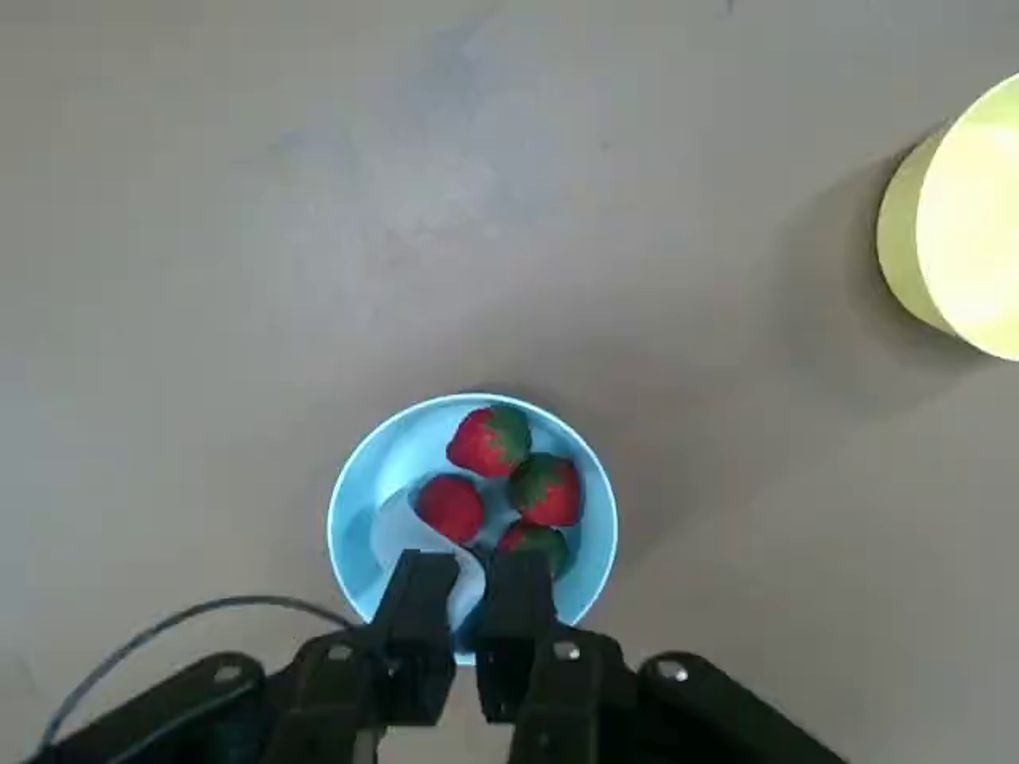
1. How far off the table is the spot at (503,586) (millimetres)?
around 169 mm
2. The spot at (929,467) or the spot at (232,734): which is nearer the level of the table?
the spot at (929,467)
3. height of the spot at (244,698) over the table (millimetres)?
around 203 mm
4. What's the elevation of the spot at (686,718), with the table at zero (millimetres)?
around 207 mm
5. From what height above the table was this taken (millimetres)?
around 289 mm
